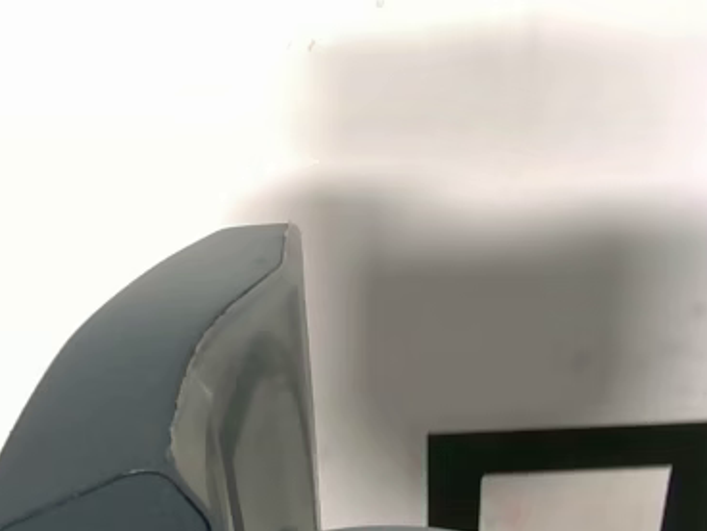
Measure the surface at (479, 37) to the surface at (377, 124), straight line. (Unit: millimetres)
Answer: 33
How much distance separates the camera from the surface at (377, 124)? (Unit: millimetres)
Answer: 203
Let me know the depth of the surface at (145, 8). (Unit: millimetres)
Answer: 189
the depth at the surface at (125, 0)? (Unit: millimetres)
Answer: 189
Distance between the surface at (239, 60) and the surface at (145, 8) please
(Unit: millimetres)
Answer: 27
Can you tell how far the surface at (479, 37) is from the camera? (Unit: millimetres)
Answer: 196
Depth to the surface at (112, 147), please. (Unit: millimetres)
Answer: 203
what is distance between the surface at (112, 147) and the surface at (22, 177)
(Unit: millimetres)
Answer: 28
